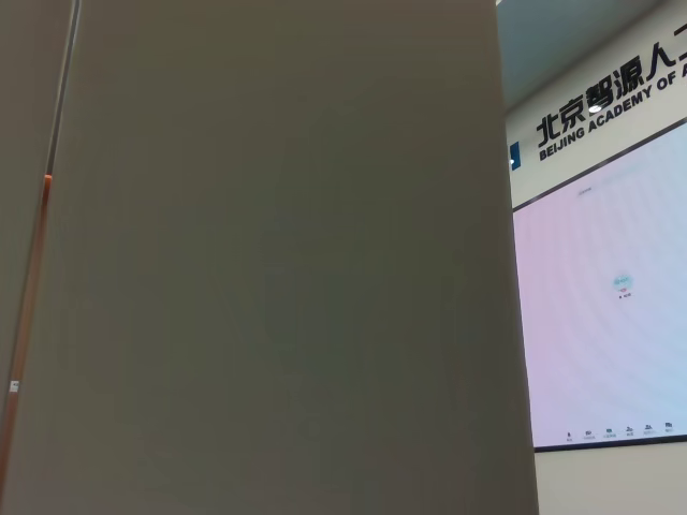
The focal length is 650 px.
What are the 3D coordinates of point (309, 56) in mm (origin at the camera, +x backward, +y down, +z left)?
(-549, -171, 35)

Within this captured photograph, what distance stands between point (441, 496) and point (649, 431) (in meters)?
5.41

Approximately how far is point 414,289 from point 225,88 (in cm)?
21.7

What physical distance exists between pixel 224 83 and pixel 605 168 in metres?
5.60

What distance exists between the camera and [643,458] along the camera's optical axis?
17.035 feet

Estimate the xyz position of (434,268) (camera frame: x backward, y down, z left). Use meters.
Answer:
(-0.543, 0.008, -0.070)

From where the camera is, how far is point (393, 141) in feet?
1.84

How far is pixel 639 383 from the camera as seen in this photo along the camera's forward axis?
526.4 cm

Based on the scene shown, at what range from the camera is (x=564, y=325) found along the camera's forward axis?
587.4 cm

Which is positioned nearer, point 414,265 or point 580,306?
point 414,265

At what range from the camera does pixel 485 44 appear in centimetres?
64.9

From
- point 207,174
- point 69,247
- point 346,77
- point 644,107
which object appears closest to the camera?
point 69,247

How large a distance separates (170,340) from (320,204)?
159 millimetres

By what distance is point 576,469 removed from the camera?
5802mm

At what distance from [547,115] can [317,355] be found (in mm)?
6255

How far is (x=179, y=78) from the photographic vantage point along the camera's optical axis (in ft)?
1.61

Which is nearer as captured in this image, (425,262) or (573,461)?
(425,262)

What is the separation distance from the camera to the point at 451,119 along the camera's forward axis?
59.8cm

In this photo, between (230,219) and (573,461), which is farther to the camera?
(573,461)

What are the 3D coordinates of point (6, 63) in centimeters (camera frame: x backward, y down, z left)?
(-43.8, -13.1, 22.9)

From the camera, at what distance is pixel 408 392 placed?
0.50 metres

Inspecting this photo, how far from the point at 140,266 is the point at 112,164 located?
0.07 m

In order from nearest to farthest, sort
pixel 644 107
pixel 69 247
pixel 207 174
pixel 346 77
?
pixel 69 247 < pixel 207 174 < pixel 346 77 < pixel 644 107
